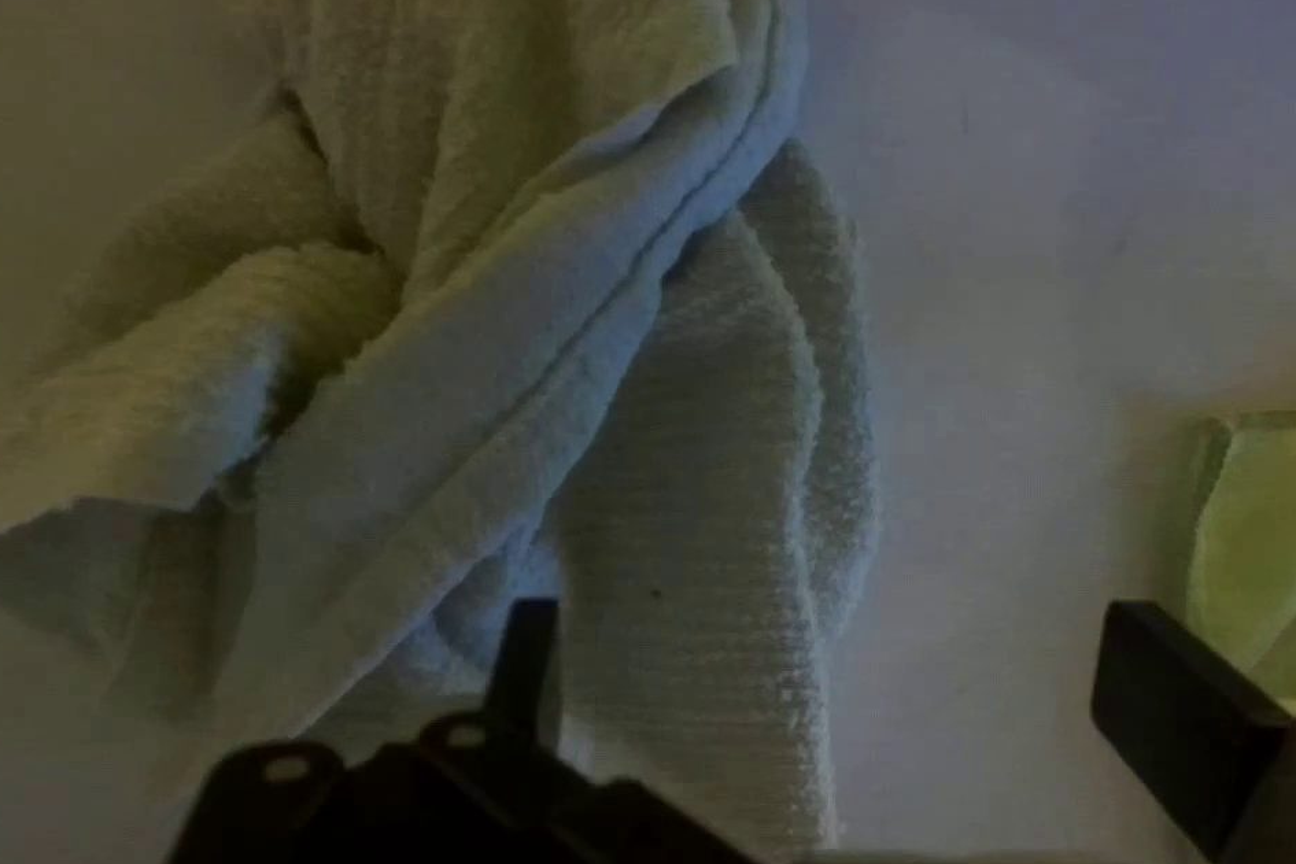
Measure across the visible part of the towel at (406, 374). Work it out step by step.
Actual span ≈ 17.2 cm
Edge pixels: (68, 328), (870, 437)
Span in the image = √((870 − 68)² + (437 − 328)²) = 809 px
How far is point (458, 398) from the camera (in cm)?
18.5
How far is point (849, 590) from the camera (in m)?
0.247
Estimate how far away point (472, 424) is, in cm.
18.7
